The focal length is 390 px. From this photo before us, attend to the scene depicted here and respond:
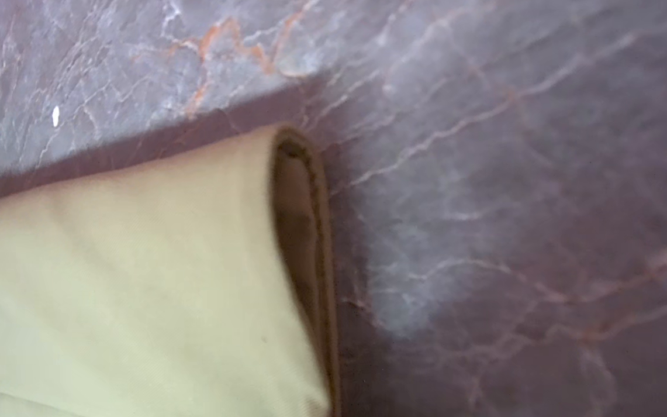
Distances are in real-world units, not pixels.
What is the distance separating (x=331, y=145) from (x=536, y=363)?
0.061 metres

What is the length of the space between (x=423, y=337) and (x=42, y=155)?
0.583ft

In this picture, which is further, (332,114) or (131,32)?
(131,32)

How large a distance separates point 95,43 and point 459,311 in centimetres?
15.5

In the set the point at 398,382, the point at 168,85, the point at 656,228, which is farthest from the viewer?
the point at 168,85

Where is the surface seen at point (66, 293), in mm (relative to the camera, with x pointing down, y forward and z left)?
(26, 121, 87)

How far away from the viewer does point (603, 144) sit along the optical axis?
72 millimetres

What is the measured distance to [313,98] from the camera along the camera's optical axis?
0.330ft

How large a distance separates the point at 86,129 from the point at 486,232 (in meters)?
0.149

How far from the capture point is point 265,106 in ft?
0.353

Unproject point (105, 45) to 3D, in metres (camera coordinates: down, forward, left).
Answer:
(-0.056, 0.145, 0.085)

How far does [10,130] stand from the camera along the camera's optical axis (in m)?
0.185

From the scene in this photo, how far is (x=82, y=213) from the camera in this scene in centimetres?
11.6

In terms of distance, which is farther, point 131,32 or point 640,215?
point 131,32

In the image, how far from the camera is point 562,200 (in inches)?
2.92

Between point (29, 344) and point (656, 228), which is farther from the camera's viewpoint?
point (29, 344)

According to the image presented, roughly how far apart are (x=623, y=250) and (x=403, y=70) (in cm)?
5.2

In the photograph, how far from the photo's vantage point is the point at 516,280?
0.077 m

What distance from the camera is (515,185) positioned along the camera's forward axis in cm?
7.8

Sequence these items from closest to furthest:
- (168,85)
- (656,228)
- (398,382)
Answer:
(656,228), (398,382), (168,85)

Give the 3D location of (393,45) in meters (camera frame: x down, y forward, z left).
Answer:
(-0.033, 0.090, -0.013)

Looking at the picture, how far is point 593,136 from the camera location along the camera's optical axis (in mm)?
72
